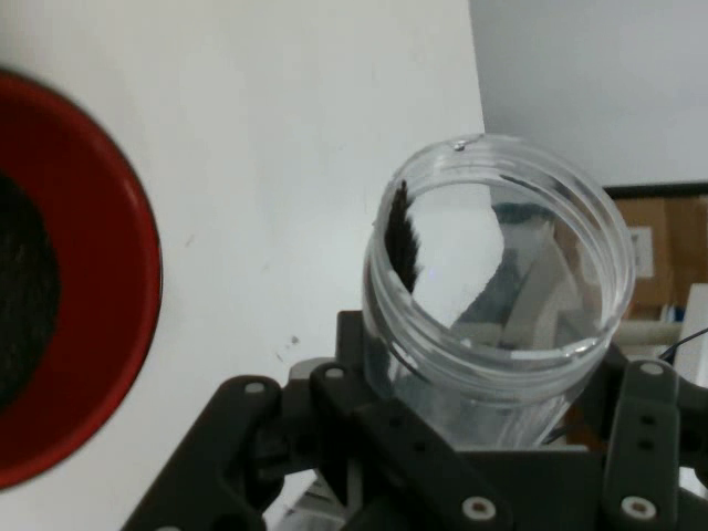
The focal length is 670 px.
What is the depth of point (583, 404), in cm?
16.5
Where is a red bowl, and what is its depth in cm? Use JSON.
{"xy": [126, 232], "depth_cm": 30.5}
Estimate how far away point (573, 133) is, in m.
1.15
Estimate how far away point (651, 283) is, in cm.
126.7
